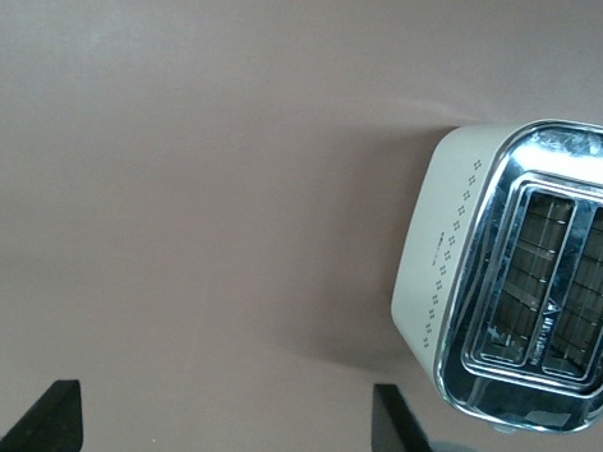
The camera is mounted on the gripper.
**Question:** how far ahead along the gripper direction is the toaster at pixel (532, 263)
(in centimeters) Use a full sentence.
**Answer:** For the fingertips to be even with the toaster at pixel (532, 263), the arm must advance 23.6 centimetres.

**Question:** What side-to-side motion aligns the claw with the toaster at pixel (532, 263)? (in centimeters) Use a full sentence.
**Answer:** Relative to the jaws, the side-to-side position of the toaster at pixel (532, 263) is 23.2 centimetres right.

